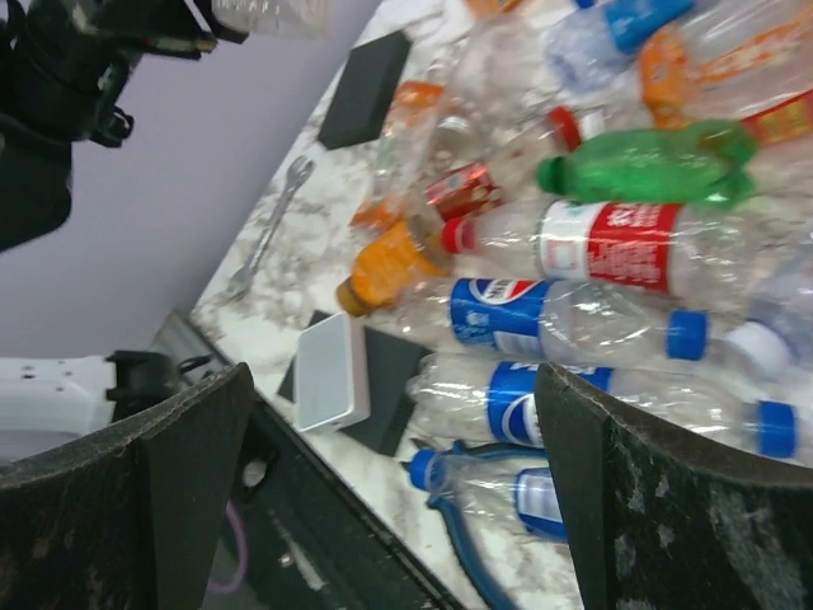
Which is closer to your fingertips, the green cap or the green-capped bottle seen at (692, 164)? The green-capped bottle.
